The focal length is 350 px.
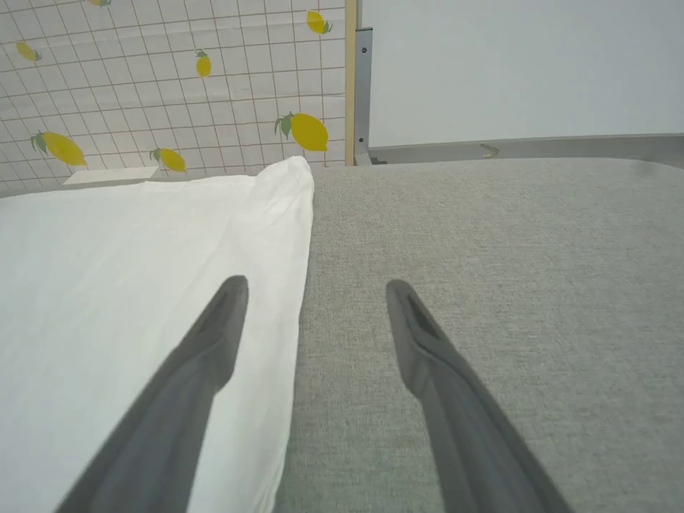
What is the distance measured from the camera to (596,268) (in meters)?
0.208

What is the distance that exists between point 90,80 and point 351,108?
560 millimetres

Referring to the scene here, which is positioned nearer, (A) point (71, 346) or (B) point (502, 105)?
(A) point (71, 346)

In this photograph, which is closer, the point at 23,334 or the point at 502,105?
the point at 23,334

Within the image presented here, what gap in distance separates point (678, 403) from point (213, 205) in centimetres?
28.1

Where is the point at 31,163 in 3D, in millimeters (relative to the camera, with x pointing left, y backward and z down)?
(779, -780, -235)

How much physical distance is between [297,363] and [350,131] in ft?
2.351

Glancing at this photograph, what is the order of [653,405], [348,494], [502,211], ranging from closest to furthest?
1. [348,494]
2. [653,405]
3. [502,211]

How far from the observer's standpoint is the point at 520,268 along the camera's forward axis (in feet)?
0.675

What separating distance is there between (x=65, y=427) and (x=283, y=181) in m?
0.210

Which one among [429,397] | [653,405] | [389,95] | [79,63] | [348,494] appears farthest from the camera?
[389,95]

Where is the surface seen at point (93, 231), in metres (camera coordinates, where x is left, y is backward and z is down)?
(0.183, -0.238, -0.019)

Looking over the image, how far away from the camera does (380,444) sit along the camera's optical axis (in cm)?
12.9

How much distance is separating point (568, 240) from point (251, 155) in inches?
28.32

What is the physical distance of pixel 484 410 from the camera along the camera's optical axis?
0.217 feet

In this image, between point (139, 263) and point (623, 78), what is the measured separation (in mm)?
1192

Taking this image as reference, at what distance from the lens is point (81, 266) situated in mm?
205

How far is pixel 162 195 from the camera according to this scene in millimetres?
285

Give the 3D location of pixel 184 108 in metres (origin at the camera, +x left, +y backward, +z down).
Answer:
(0.346, -0.729, -0.325)

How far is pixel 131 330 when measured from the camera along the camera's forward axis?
0.546ft

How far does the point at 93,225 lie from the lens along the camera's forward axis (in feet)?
0.803

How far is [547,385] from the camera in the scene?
15.0 centimetres

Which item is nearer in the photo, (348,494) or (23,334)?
(348,494)
